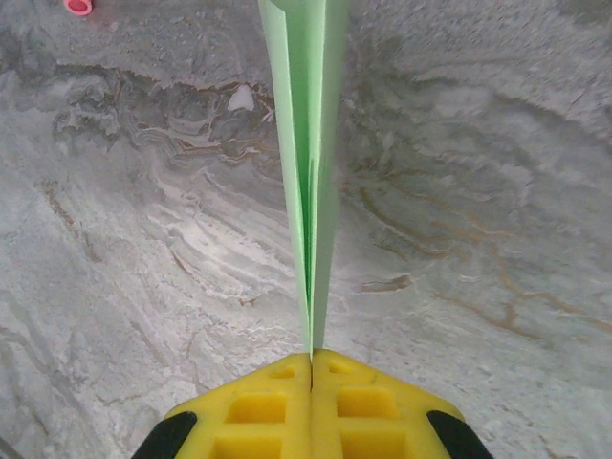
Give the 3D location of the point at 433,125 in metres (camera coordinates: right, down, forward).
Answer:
(0.060, -0.050, 0.177)

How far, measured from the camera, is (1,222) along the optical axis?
14.51 inches

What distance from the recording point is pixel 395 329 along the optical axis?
6.77 inches

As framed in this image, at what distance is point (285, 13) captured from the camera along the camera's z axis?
0.306 ft

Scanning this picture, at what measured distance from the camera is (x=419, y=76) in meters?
0.185

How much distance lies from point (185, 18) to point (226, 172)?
0.136 meters

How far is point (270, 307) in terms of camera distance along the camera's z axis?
205 millimetres

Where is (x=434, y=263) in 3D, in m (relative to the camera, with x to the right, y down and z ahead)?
(0.057, 0.015, 0.168)

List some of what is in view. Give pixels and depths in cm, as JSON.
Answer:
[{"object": "paper plane", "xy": [306, 143], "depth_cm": 9.0}]

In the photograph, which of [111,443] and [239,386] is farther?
[111,443]

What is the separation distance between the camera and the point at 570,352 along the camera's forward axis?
0.140 meters

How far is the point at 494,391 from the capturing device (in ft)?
0.490

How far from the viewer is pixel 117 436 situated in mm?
247

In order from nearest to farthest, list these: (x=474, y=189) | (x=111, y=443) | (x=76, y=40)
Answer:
1. (x=474, y=189)
2. (x=111, y=443)
3. (x=76, y=40)

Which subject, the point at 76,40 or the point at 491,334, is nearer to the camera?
the point at 491,334

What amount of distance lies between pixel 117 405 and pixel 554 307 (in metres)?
0.265

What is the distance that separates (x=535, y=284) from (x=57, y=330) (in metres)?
0.332

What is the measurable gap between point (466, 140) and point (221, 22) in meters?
0.191
